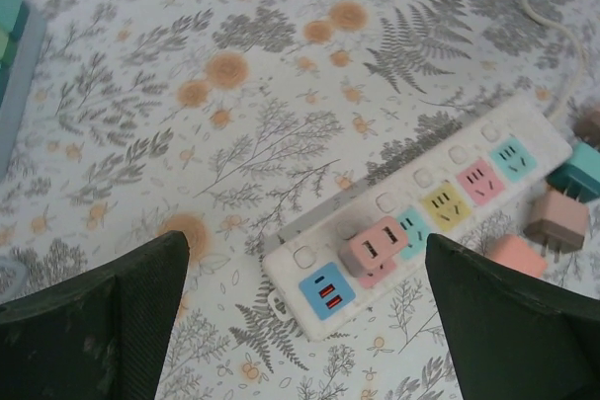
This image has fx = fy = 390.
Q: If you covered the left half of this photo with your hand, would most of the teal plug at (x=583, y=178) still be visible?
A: yes
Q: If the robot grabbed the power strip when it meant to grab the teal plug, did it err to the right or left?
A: left
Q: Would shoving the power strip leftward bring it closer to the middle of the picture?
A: yes
